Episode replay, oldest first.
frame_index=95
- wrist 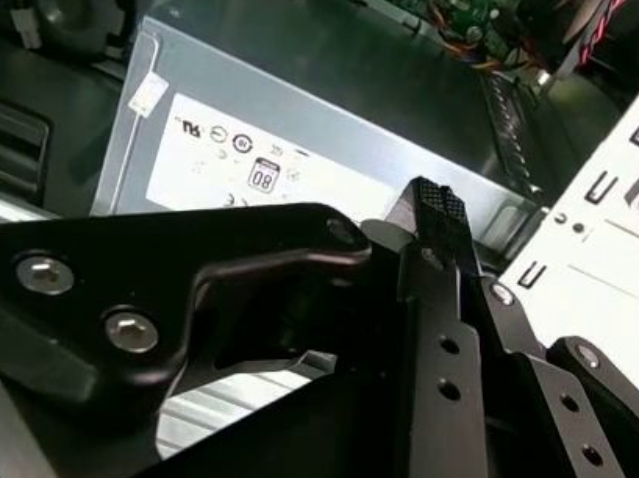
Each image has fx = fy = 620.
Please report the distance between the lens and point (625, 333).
424 mm.
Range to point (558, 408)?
88 mm.
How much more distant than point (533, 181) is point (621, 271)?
180 mm.
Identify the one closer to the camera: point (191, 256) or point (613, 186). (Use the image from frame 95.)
Point (191, 256).
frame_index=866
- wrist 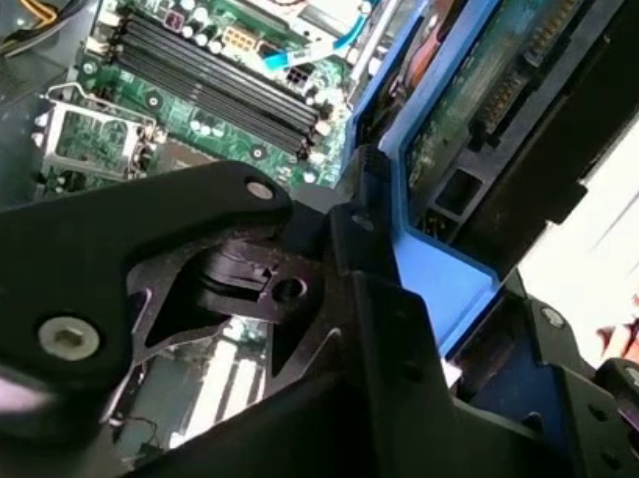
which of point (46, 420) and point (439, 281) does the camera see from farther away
Point (439, 281).
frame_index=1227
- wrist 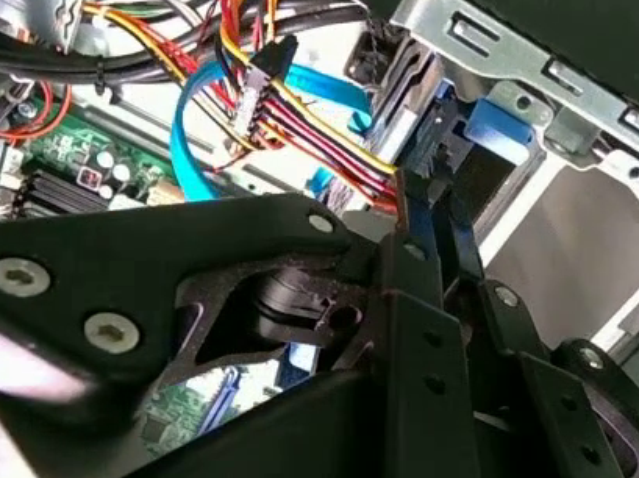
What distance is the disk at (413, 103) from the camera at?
174 mm.
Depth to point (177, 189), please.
326 mm.
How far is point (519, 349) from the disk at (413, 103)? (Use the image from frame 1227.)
90 mm.
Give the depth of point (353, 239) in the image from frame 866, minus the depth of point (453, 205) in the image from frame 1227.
-35 mm.
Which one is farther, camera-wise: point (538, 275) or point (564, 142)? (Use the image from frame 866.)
Point (538, 275).
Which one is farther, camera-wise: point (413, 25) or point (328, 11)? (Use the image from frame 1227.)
Point (328, 11).
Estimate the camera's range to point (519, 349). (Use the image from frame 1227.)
106 mm.
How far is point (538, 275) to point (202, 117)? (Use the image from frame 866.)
282 mm.
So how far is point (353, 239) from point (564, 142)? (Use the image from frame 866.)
46 mm.
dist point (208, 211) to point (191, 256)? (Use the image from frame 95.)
13 mm.
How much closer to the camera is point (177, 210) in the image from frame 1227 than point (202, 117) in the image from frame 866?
328 mm.
